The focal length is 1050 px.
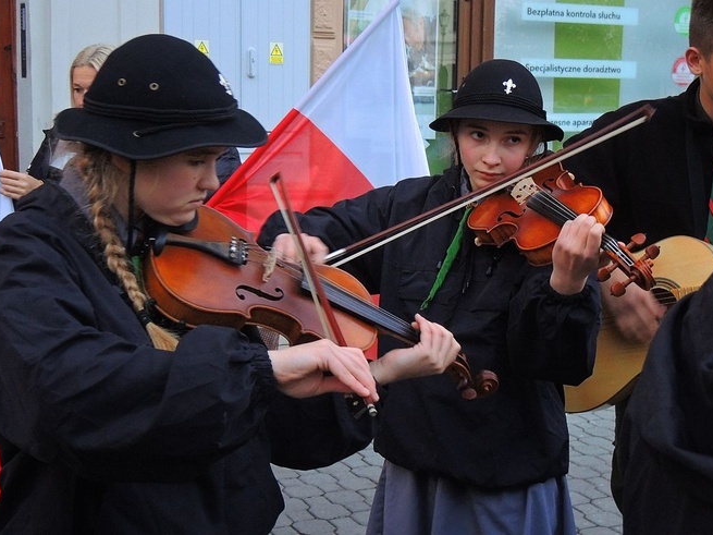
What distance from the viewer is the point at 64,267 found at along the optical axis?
1.70m

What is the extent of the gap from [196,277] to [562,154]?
1.00 meters

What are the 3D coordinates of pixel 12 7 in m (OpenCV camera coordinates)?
(-1.99, -1.50, 6.03)

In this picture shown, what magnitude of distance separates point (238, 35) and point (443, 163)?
170 centimetres

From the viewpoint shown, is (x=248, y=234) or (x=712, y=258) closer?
(x=248, y=234)

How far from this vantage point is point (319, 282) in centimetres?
199

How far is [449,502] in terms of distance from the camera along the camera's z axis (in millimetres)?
2452

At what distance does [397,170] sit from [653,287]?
59.0 inches

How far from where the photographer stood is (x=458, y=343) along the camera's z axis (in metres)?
2.29

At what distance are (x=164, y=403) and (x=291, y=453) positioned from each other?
615mm

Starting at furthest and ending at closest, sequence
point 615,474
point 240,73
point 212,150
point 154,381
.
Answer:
1. point 240,73
2. point 615,474
3. point 212,150
4. point 154,381

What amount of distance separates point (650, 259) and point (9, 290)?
161 cm

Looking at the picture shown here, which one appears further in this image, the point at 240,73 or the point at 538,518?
the point at 240,73

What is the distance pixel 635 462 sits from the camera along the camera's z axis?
5.40 feet

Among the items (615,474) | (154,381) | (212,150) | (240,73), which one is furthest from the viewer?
(240,73)

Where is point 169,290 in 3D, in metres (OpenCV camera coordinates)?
(-0.34, 0.04, 1.88)

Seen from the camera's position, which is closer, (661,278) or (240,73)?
(661,278)

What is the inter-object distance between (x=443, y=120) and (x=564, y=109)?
547 centimetres

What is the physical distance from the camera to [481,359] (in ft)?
7.80

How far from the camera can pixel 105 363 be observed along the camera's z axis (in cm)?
157

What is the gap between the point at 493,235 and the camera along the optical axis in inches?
96.0

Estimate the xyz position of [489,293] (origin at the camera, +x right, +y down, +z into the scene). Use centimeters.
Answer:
(30, 6, 241)

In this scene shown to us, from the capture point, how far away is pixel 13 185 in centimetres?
363
